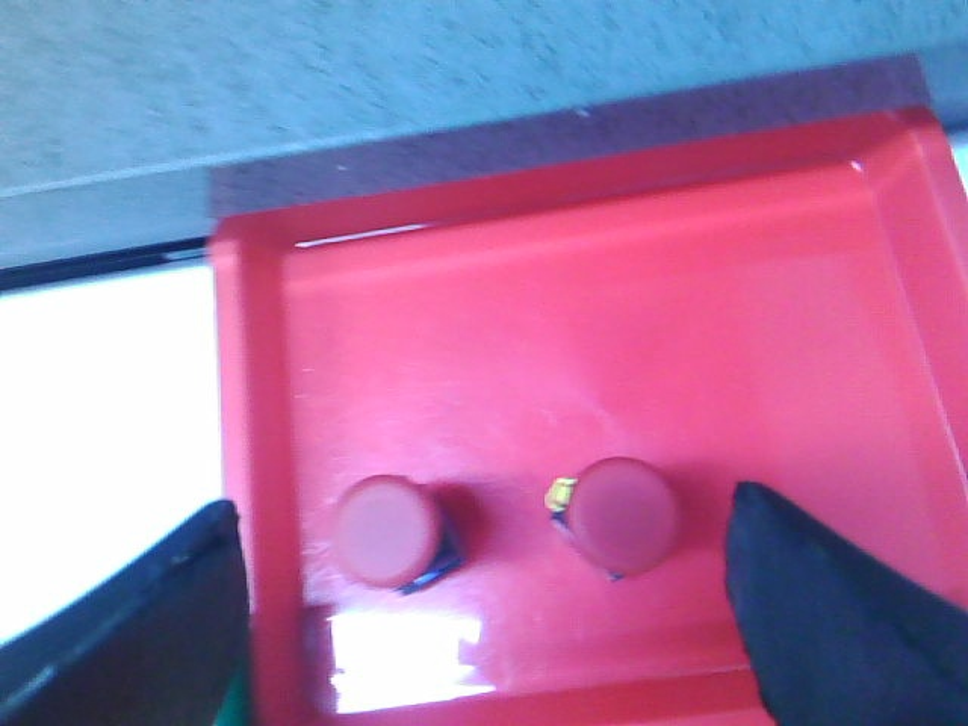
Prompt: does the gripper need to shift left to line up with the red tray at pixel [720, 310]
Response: Nope

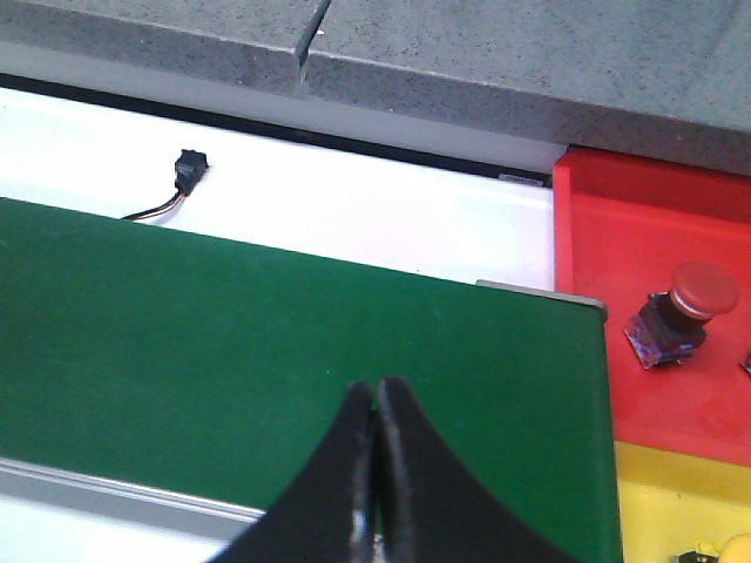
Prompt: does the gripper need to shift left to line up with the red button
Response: Nope

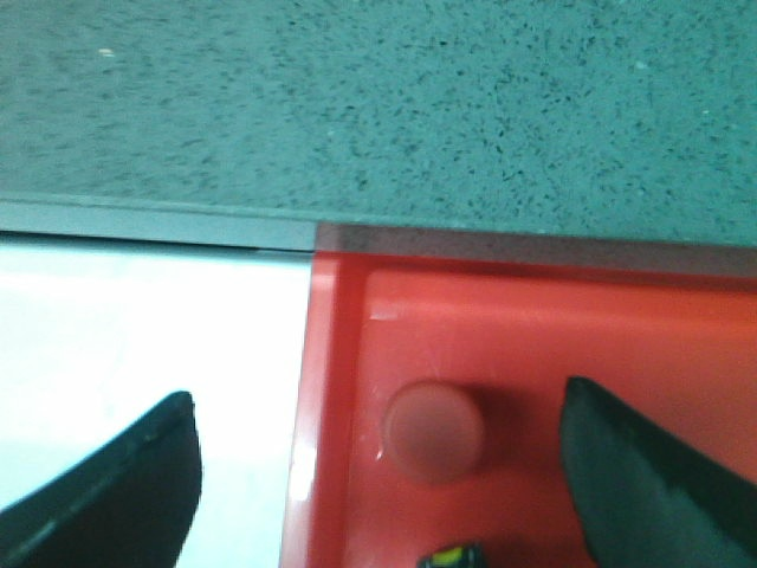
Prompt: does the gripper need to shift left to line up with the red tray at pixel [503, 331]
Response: Nope

